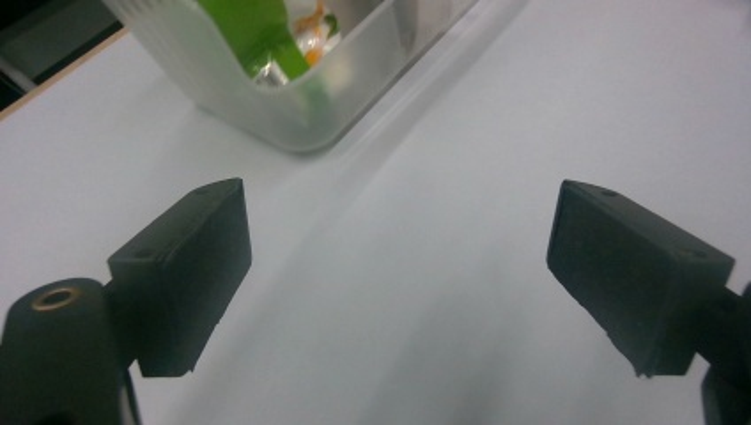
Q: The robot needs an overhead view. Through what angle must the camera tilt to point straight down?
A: 36°
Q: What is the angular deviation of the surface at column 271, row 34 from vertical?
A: 12°
